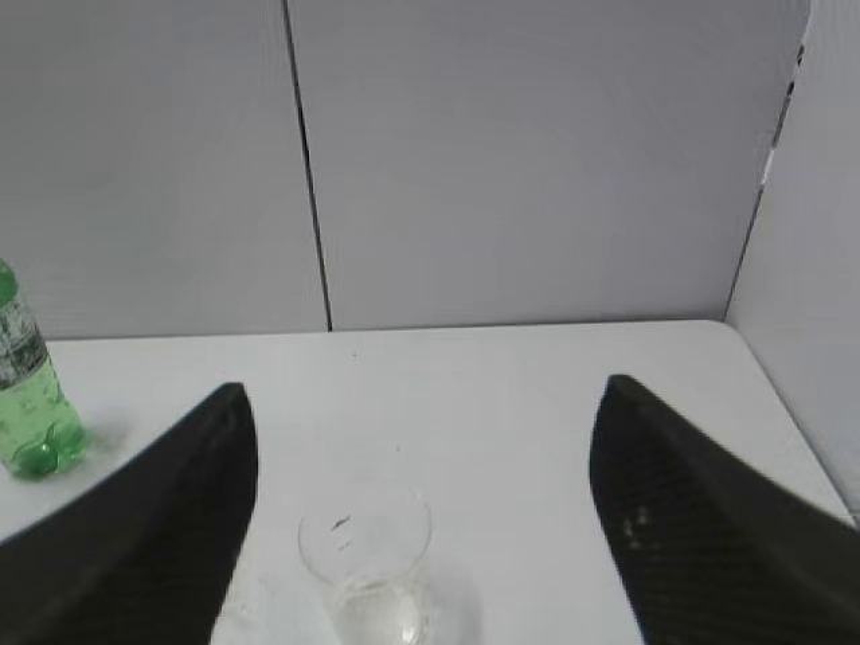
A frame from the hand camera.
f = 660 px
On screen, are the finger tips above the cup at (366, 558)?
Yes.
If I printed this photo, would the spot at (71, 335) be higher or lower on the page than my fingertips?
The spot at (71, 335) is higher in the photo.
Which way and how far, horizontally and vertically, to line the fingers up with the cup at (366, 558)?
Shift 37 mm left and 264 mm down.
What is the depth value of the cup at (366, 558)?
Its depth is about 437 mm.
